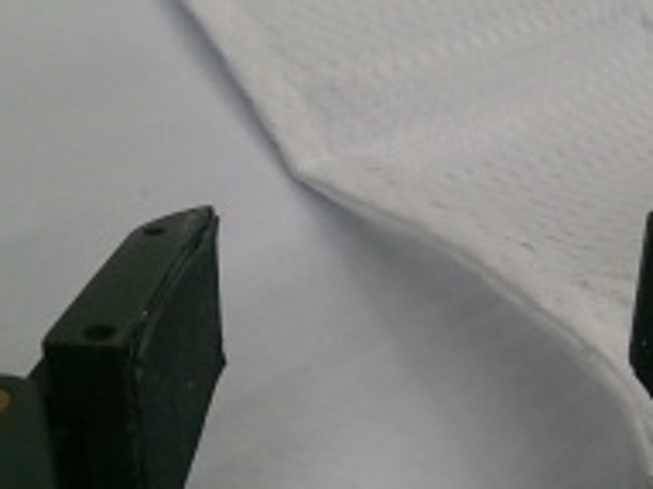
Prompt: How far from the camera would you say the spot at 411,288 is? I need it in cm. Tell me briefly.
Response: The depth of the spot at 411,288 is 17.1 cm.

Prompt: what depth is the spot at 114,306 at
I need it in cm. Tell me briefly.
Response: The camera is separated from the spot at 114,306 by 7.9 cm.

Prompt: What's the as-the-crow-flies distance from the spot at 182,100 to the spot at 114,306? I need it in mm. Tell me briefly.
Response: The spot at 182,100 and the spot at 114,306 are 109 mm apart.

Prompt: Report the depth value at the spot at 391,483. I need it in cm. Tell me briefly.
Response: The spot at 391,483 has a depth from the camera of 14.7 cm.

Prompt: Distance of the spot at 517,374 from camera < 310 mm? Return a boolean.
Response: True

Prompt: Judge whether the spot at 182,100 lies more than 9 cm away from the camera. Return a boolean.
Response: True

